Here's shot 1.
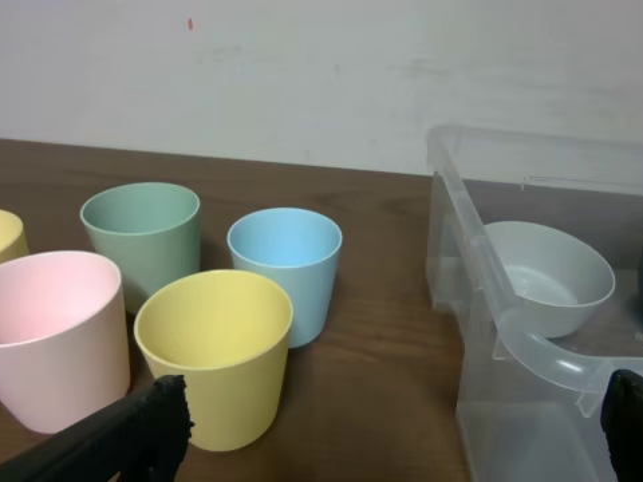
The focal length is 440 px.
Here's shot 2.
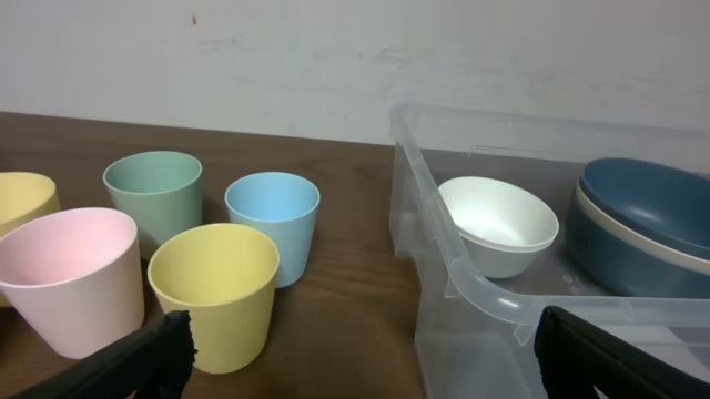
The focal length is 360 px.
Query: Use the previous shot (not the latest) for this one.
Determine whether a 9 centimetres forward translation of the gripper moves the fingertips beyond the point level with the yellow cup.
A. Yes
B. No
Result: B.
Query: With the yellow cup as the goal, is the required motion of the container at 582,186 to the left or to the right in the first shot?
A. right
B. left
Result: B.
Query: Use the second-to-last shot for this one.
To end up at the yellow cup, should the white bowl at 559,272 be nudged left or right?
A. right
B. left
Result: B.
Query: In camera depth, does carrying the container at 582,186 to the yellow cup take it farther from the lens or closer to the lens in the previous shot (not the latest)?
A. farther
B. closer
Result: B.
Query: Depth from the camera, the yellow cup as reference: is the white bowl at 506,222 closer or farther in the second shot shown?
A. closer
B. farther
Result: B.
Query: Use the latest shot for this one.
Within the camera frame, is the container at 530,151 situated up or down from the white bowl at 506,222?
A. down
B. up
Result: B.
